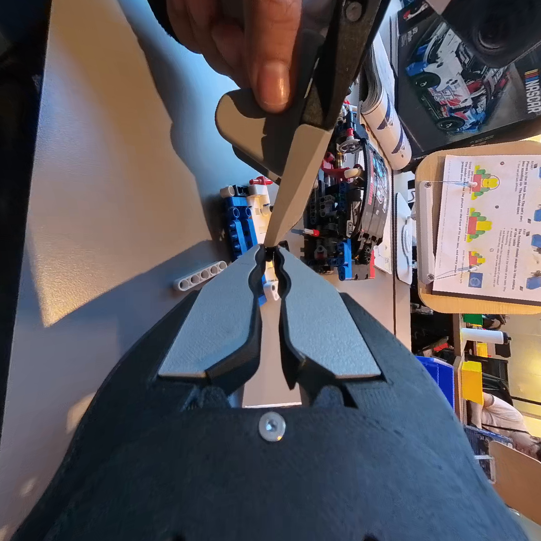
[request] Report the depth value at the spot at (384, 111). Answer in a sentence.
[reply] That's 39.1 centimeters.
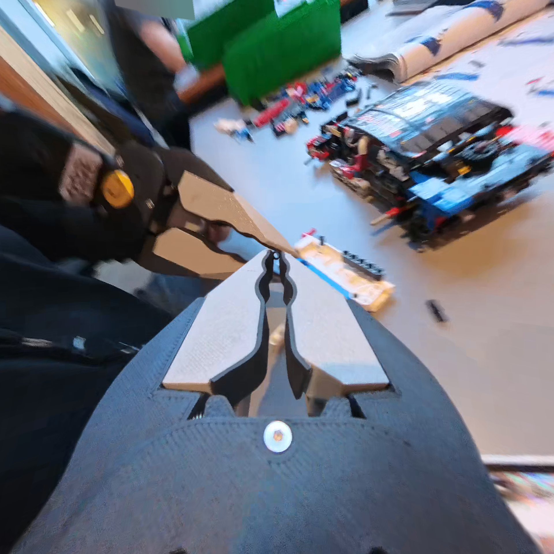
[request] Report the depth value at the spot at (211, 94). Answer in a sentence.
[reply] That's 76.2 centimeters.
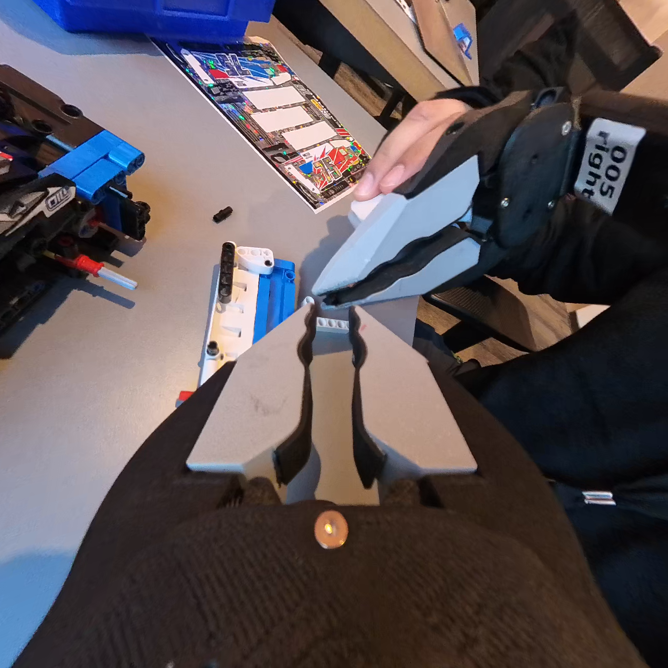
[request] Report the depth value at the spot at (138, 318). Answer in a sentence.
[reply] That's 14.7 centimeters.
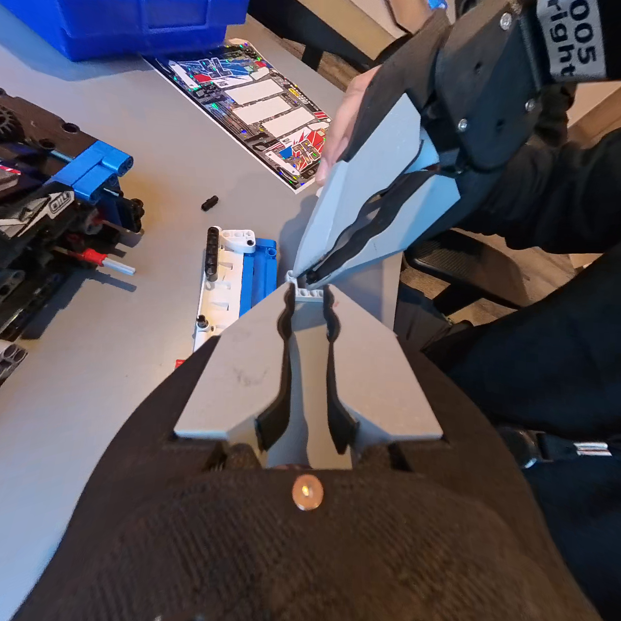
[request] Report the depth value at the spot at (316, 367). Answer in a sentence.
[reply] That's 19.0 centimeters.
